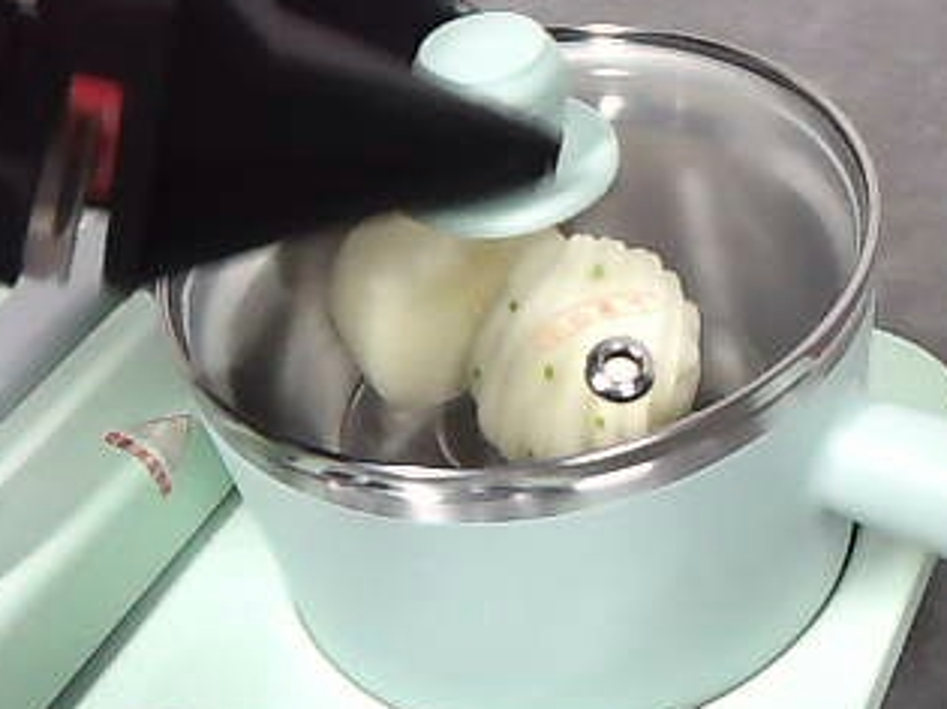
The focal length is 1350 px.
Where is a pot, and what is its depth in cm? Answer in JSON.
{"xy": [599, 590], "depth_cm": 28.0}
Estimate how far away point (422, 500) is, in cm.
26.1
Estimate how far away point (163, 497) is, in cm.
35.5
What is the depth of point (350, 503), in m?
0.269
